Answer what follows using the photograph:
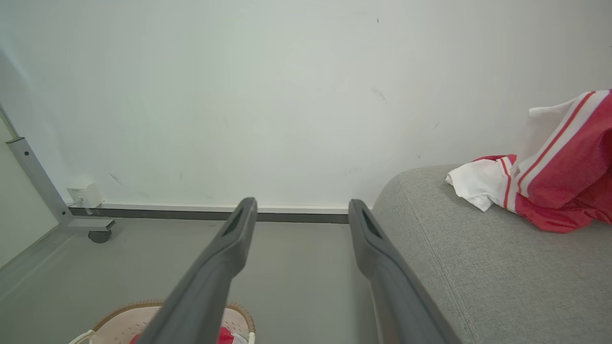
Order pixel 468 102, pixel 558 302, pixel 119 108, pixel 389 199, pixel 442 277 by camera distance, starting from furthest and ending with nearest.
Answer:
pixel 119 108, pixel 468 102, pixel 389 199, pixel 442 277, pixel 558 302

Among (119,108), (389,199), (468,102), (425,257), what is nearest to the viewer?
(425,257)

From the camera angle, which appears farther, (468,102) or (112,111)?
(112,111)

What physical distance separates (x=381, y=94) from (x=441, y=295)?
1.643 feet

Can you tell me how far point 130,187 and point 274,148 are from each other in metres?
0.570

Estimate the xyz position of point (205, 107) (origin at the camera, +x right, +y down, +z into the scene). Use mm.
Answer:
(-280, -234, 661)

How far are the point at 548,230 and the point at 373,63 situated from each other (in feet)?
1.579

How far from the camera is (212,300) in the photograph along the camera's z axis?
0.068m

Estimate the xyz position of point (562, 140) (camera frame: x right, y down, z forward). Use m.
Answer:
(0.258, -0.049, 0.218)

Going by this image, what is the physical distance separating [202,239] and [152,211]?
0.257 metres

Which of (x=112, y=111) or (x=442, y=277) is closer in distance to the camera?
(x=442, y=277)

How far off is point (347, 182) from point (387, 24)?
41.8 centimetres

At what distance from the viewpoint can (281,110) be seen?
2.109 ft

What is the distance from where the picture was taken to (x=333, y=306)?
572 millimetres

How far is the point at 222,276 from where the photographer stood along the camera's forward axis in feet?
0.247

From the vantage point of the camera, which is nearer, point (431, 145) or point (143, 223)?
point (431, 145)

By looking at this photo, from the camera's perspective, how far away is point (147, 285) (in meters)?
0.648

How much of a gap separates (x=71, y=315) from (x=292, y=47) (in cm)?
88.8

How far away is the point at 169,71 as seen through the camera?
61.9cm

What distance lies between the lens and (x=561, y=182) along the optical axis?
0.740 ft

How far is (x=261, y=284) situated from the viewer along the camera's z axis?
63.3 cm

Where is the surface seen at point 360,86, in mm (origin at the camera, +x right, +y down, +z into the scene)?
(141, -262, 590)

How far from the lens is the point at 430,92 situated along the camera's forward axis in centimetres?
57.9
